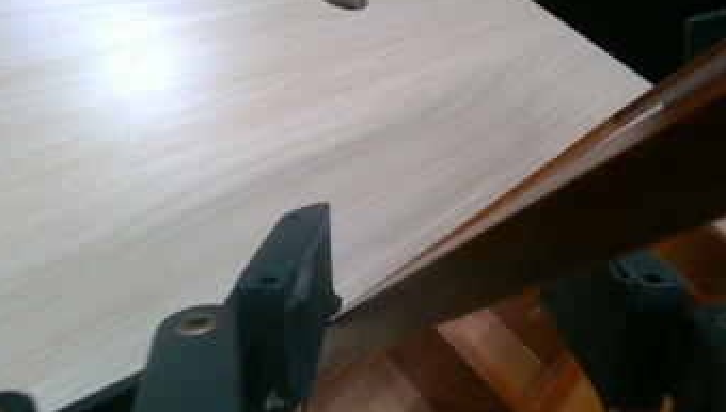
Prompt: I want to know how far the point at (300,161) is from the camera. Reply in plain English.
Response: Along the camera's viewing axis, the point at (300,161) is 28.9 cm out.

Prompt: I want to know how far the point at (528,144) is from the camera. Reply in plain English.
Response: Along the camera's viewing axis, the point at (528,144) is 36.2 cm out.

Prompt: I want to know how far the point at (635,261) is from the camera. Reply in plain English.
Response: Along the camera's viewing axis, the point at (635,261) is 7.5 cm out.

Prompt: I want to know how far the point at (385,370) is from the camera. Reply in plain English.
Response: Along the camera's viewing axis, the point at (385,370) is 21.2 cm out.

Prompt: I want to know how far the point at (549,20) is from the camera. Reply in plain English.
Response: Along the camera's viewing axis, the point at (549,20) is 53.0 cm out.

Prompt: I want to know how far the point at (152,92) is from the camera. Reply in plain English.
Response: Along the camera's viewing axis, the point at (152,92) is 29.5 cm out.

